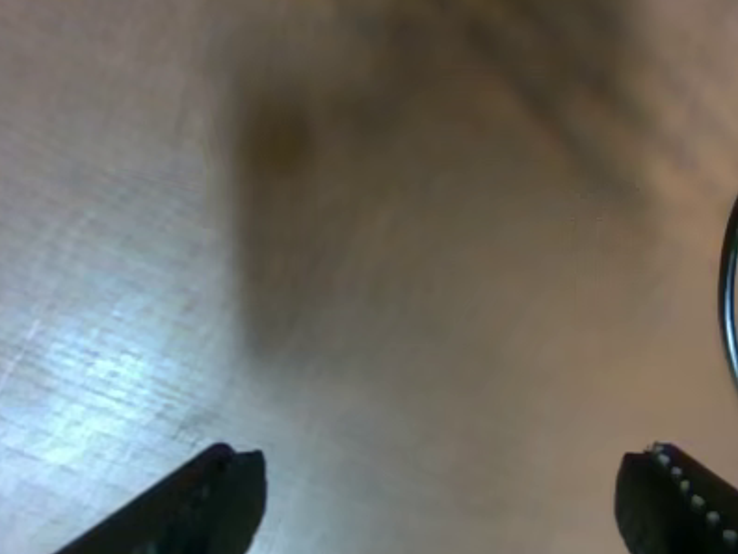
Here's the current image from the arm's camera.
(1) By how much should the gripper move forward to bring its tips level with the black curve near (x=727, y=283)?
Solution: roughly 104 mm
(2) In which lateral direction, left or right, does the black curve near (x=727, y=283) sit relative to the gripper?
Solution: right
